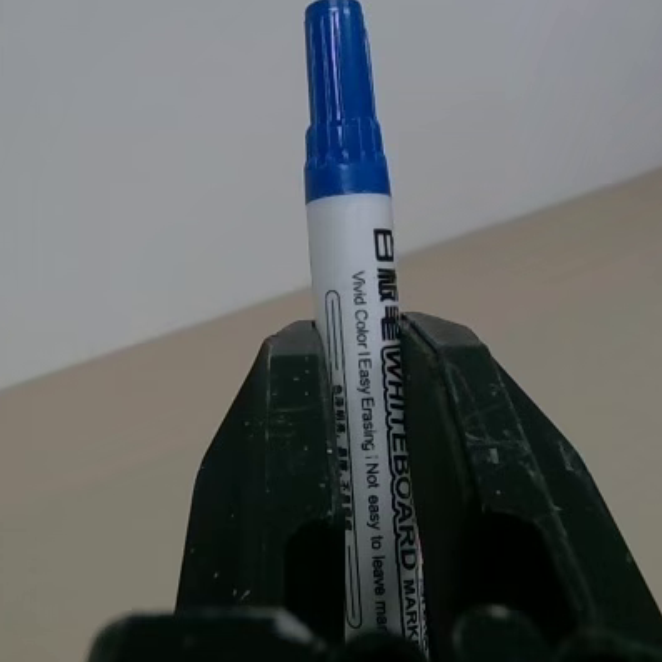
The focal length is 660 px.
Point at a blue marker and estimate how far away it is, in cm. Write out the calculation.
Location: (344, 299)
Edges: (319, 332), (399, 325)
Span in pixels = sqrt((399 - 319)**2 + (332 - 325)**2) = 80 px
True span ~ 1.1 cm
Distance = focal length * true span / span in pixels = 660 * 1.1 / 80 = 9.1 cm
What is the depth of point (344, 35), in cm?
9.9
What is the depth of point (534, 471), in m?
0.063
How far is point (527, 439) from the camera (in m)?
0.066
